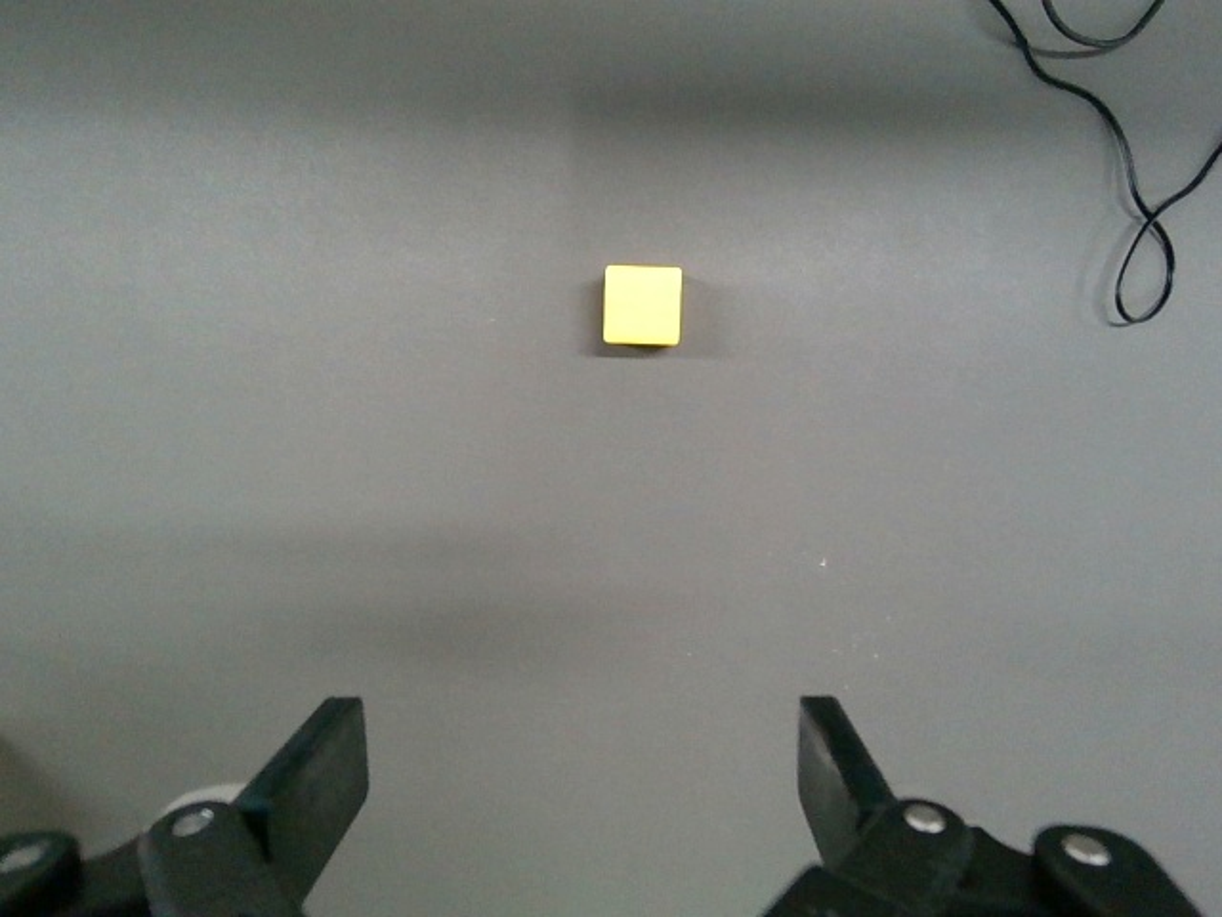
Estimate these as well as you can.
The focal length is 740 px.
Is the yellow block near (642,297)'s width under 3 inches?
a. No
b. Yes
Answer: b
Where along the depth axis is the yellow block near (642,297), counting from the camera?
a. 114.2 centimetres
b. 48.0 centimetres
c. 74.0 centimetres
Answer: b
